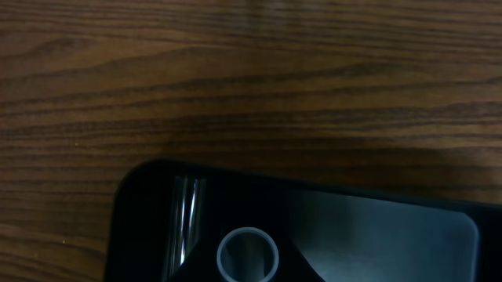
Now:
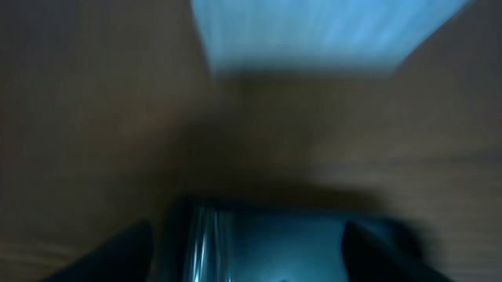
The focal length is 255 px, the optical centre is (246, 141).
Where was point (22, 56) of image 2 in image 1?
out of view
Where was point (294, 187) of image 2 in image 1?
[333, 144]
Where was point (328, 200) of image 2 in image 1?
[387, 167]
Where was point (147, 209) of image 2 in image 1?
[109, 172]
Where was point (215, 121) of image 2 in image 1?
[208, 38]
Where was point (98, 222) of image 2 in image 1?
[44, 189]
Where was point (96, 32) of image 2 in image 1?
out of view
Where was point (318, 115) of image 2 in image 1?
[381, 25]
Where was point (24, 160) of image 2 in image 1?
out of view
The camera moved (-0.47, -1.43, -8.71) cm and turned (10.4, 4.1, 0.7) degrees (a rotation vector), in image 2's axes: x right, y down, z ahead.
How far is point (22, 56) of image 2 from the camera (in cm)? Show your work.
In image 1: out of view, so can't triangulate
Estimated depth ≈ 26.4 cm
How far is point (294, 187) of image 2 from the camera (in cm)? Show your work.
In image 1: (333, 144)
Lens distortion: small
Corrected for the turn = (333, 144) rotated by (-10.4, -4.1, -0.7) degrees = (315, 189)
Parallax in x = 315 - 294 = 21 px
Pixels from centre = 315 - 246 = 69 px
Depth = (focal length · move right - pixels from centre · move ahead) / parallax = (255 · (-0.47) - 69 · (-8.71)) / 21 = (-119.85 - (-600.99)) / 21 = 481.14 / 21 = 22.9 cm
